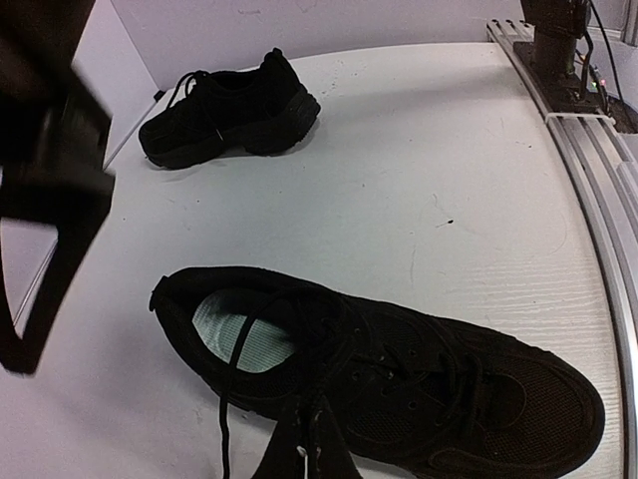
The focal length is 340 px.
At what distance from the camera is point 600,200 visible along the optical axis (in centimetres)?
23.7

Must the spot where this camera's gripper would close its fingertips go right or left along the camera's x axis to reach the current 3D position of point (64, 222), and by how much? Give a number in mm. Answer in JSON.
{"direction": "left", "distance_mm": 87}

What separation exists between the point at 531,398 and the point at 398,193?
229 millimetres

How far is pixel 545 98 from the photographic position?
33.7cm

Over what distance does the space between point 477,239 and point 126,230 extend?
0.416 metres

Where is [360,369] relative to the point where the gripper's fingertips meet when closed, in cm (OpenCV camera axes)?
(2.2, 0.9, 4.9)

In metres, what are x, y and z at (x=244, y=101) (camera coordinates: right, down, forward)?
(-0.075, -0.152, 0.366)

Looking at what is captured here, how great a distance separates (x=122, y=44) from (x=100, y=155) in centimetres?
76.2

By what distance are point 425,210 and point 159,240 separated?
29.6cm

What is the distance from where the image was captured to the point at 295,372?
0.147 metres

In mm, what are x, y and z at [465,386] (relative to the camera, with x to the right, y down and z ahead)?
(74, 73, 140)

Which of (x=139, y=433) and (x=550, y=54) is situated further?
(x=550, y=54)

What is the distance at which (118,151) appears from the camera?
620mm

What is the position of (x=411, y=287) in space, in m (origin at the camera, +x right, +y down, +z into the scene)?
(0.080, 0.043, 0.258)

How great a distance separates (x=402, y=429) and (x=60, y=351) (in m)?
0.388

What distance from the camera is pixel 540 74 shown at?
35.6 cm

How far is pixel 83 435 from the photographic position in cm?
24.1

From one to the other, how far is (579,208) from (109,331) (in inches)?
19.44

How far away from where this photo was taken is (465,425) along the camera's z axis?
0.128 m

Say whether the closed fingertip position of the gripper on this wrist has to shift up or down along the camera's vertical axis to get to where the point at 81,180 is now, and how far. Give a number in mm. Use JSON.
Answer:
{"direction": "up", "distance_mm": 66}

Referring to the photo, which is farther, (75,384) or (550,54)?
(550,54)

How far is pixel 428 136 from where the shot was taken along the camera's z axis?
0.361 meters

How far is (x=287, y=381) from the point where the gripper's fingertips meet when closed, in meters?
0.057

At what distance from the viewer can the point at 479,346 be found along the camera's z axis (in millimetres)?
156

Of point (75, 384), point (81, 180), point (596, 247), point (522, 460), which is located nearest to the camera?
point (81, 180)

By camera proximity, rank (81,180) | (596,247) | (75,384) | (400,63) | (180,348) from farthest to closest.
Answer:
(400,63) > (75,384) > (596,247) > (180,348) > (81,180)

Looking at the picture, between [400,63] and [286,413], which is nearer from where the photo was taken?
[286,413]
